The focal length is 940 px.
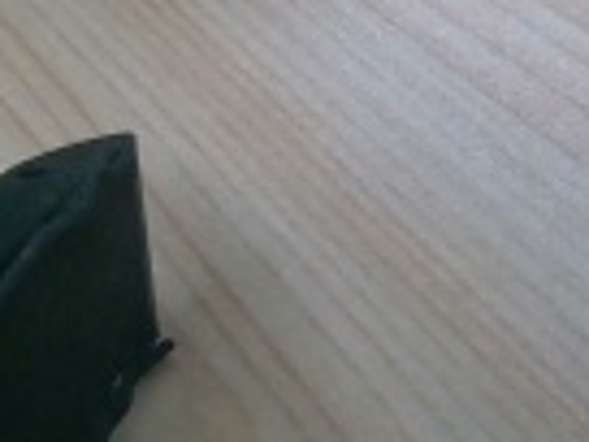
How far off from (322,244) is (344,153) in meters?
0.01

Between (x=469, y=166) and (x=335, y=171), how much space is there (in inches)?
0.61

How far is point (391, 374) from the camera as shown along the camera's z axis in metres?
0.10

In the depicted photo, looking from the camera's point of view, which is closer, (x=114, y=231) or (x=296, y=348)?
(x=114, y=231)

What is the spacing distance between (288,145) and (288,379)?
27 millimetres

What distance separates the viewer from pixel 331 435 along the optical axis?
98 millimetres

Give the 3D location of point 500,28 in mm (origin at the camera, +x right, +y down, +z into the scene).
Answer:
(25, -24, 113)

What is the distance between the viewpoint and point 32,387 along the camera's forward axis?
7.1cm

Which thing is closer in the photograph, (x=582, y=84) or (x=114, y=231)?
(x=114, y=231)

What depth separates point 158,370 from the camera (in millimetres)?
104

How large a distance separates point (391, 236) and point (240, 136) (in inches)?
0.87

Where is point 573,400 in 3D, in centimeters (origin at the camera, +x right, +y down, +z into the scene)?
(2.8, 1.8, 9.5)

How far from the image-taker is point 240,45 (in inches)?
4.63

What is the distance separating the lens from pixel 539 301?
0.327 ft

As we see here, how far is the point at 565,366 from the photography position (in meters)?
0.10

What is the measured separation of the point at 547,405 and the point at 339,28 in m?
0.05

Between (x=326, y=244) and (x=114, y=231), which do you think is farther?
(x=326, y=244)

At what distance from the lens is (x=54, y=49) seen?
0.399ft

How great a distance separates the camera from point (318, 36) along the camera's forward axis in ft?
0.38

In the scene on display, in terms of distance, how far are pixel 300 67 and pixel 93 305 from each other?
0.156 feet

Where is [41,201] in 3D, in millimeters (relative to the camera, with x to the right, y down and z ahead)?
(-19, -2, 77)
